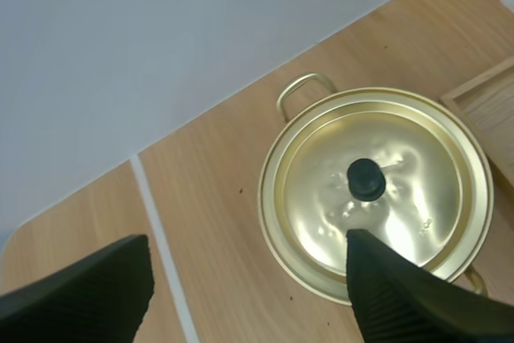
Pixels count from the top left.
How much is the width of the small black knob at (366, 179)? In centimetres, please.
2.5 cm.

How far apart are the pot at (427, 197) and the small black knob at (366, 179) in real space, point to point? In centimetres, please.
5.0 cm.

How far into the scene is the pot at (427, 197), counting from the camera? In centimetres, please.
24.4 cm.

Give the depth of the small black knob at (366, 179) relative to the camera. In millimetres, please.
231 mm.

